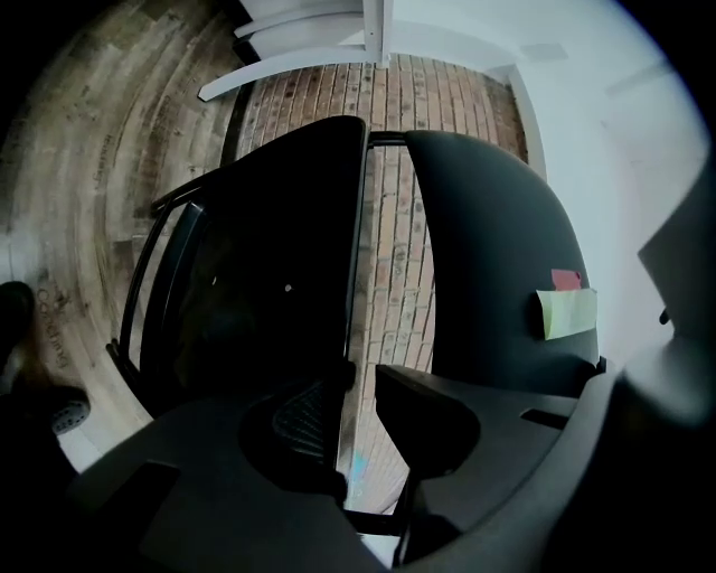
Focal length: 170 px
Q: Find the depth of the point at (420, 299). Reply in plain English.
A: I'd estimate 63.9 centimetres.
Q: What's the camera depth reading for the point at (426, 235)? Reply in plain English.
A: About 58.5 centimetres from the camera.
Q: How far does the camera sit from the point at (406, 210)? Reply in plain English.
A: Approximately 57.1 centimetres.
